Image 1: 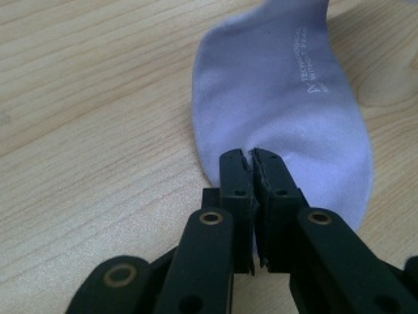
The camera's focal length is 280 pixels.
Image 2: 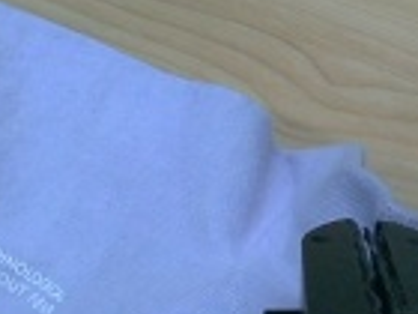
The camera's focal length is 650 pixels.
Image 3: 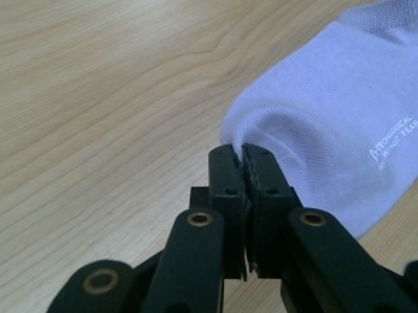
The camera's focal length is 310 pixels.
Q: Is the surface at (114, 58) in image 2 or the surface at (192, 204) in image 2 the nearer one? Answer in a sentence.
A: Comparing how far the surface at (114, 58) in image 2 and the surface at (192, 204) in image 2 are from the camera, the nearer is the surface at (192, 204) in image 2.
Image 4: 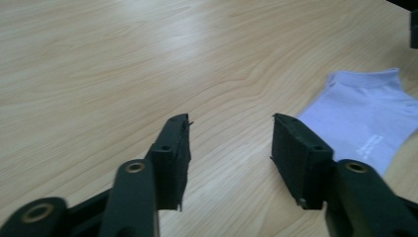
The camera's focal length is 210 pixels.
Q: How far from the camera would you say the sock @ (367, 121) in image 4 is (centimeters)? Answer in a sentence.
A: From the lens, the sock @ (367, 121) in image 4 is about 21.5 cm away.
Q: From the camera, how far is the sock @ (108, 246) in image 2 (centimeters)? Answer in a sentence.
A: The distance from the camera to the sock @ (108, 246) in image 2 is 14.6 cm.
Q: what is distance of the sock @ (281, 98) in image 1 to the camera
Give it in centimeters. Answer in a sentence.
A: The photo places the sock @ (281, 98) in image 1 at a depth of 11.1 cm.
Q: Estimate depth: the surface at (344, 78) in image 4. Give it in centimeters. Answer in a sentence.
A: The surface at (344, 78) in image 4 sits 24.2 cm from the camera.
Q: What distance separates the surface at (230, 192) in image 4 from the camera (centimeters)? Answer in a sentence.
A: The surface at (230, 192) in image 4 is at a depth of 16.9 cm.
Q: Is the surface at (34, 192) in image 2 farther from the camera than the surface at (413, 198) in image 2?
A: Nope.
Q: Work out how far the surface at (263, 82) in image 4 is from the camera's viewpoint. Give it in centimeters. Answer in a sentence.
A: The range from the camera to the surface at (263, 82) in image 4 is 24.0 cm.
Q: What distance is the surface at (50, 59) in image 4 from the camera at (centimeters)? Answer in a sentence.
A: The surface at (50, 59) in image 4 lies at roughly 23.8 cm from the camera.
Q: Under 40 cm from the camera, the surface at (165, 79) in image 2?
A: Yep.
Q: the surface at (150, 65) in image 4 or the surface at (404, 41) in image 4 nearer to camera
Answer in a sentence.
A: Of the surface at (150, 65) in image 4 and the surface at (404, 41) in image 4, the lower depth value goes to the surface at (150, 65) in image 4.
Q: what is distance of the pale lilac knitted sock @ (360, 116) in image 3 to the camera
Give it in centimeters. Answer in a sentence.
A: The distance from the camera to the pale lilac knitted sock @ (360, 116) in image 3 is 13.4 cm.
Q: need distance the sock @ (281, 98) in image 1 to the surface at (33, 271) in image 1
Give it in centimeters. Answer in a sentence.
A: The sock @ (281, 98) in image 1 and the surface at (33, 271) in image 1 are 11.1 cm apart.
